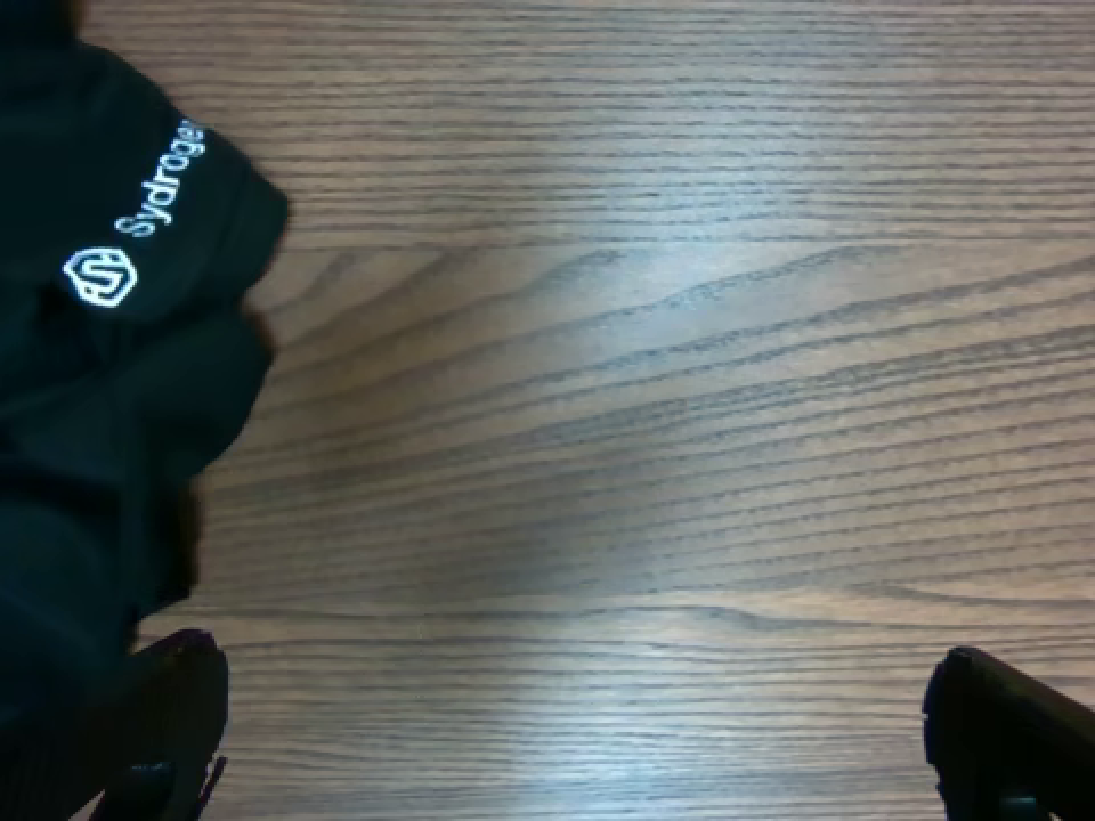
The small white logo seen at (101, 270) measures 1.6 centimeters across.
